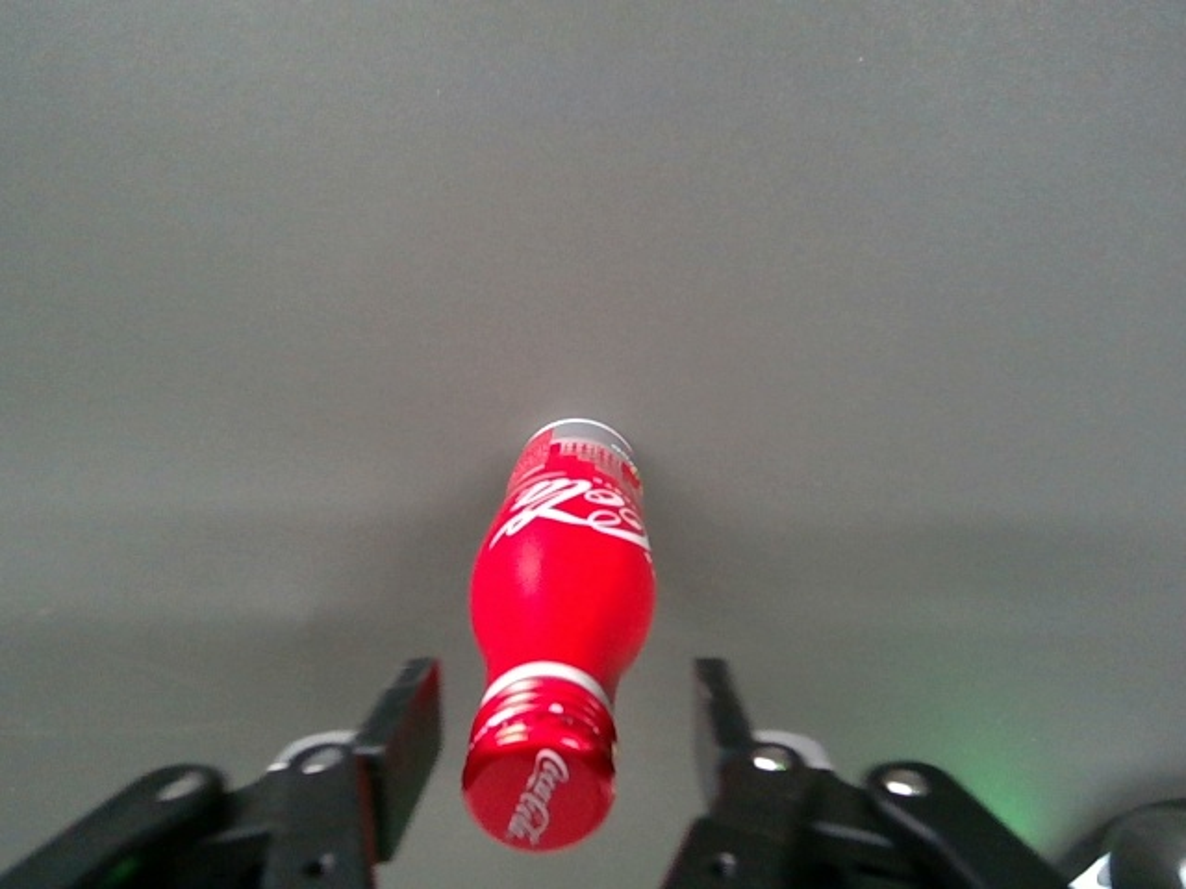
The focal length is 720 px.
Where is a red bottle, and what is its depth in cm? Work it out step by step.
Pixel: (562, 597)
Endpoints: (475, 631), (643, 638)
Size in the image = √((643 − 475)² + (638 − 631)²) = 168 px
True size ≈ 4.3 cm
Distance = focal length × true size ÷ size in the image = 720 × 4.3 ÷ 168 = 18.4 cm
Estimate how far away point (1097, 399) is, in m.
0.301
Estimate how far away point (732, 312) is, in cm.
28.8
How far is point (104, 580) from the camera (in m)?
0.313
